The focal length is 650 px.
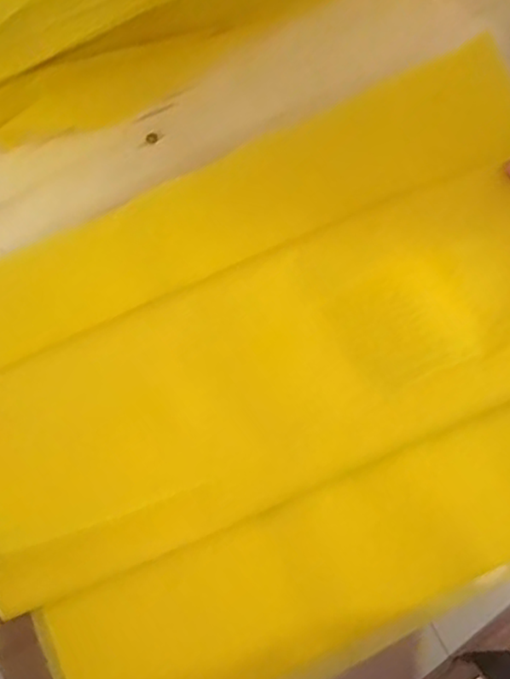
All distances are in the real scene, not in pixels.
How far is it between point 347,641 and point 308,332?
15.7cm

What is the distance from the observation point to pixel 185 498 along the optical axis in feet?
1.087

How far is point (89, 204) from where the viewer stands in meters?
0.437

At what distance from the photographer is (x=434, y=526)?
31.8 cm

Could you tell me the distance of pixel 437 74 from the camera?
387 mm

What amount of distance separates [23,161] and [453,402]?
0.312 m

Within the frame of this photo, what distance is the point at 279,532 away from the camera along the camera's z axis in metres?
0.325

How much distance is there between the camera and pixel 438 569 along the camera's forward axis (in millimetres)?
314

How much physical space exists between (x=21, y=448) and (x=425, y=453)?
0.206 m

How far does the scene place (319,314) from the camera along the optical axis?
1.109ft

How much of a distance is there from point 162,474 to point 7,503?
2.97 inches

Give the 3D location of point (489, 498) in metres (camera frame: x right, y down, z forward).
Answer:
(0.121, 0.083, 0.319)

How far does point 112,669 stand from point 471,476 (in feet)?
0.670

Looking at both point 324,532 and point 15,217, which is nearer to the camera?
point 324,532

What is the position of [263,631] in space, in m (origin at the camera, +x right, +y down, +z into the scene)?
(0.005, 0.149, 0.315)

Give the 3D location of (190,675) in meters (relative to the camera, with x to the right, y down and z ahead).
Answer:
(-0.032, 0.169, 0.312)

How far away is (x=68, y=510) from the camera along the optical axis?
12.81 inches

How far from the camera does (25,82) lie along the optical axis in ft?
1.446

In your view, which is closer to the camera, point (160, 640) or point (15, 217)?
point (160, 640)

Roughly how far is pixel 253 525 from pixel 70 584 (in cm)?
9.5
